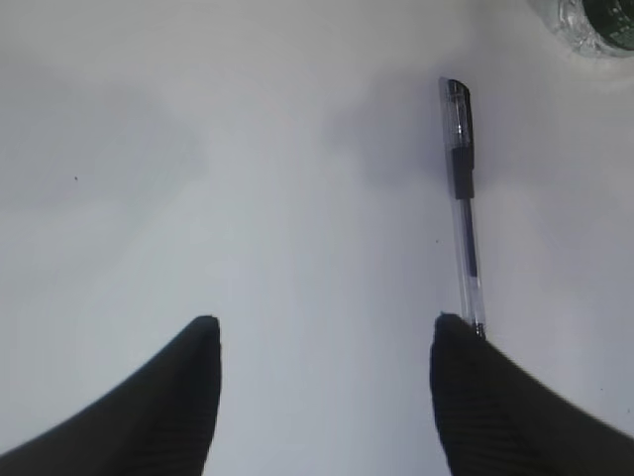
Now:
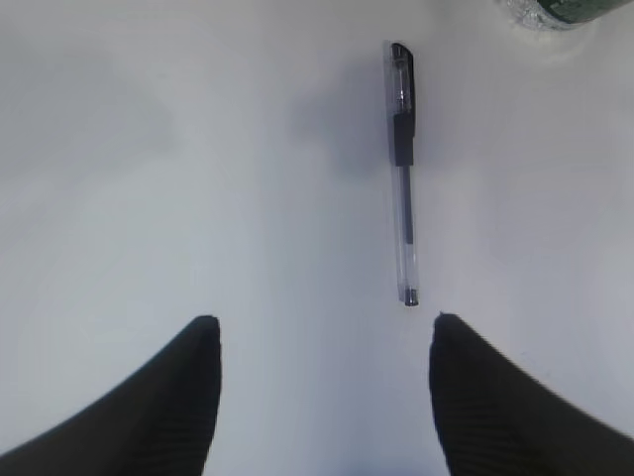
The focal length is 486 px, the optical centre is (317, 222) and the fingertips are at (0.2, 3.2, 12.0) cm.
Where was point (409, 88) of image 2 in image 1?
[467, 122]
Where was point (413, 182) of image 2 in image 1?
[474, 214]
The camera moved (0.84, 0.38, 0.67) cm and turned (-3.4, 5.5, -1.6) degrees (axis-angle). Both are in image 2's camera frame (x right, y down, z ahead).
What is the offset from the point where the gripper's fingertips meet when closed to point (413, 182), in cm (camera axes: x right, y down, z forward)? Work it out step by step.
In image 1: (474, 214)
Lens distortion: small
Corrected for the turn = (474, 214) rotated by (3.4, -5.5, 1.6) degrees = (425, 189)
Parallax in x = 425 - 413 = 12 px
Pixels from centre = 425 - 317 = 108 px
Depth = (focal length * move right - pixels from centre * move ahead) / parallax = (486 * 0.84 - 108 * 0.67) / 12 = (408.24 - 72.36) / 12 = 335.88 / 12 = 28.0 cm
Right of the camera = (x - centre x) * depth / focal length = (413 - 317) * 28.0 / 486 = 5.5 cm
Down from the camera = (y - centre y) * depth / focal length = (182 - 222) * 28.0 / 486 = -2.3 cm
Offset = (right, down, depth) - fingertips = (5.5, -2.3, 28.0) - (0.2, 3.2, 12.0) = (5.3, -5.5, 16.0) cm
Between the fingers? no
